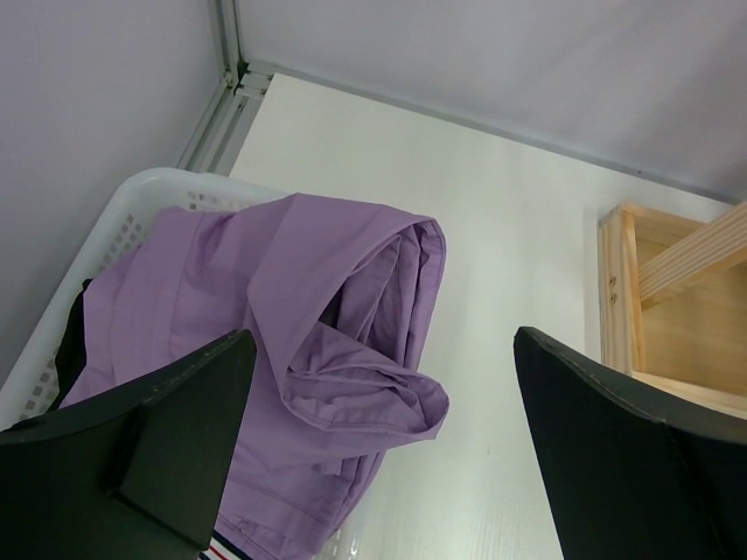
distance left right from fingers to the purple cloth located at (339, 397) (cm)? Tell me briefly.

About 2.6 cm left.

Still short of the white basket located at (152, 191) after the jaws advance 10 cm straight ahead? True or false?

true

Do I correct left or right to get aligned with the white basket located at (152, 191)? Tell me briefly.

For the white basket located at (152, 191), it's left.

How far to go forward till I'm level with the purple cloth (cm)? Tell me briefly.

Estimated 4.4 cm.

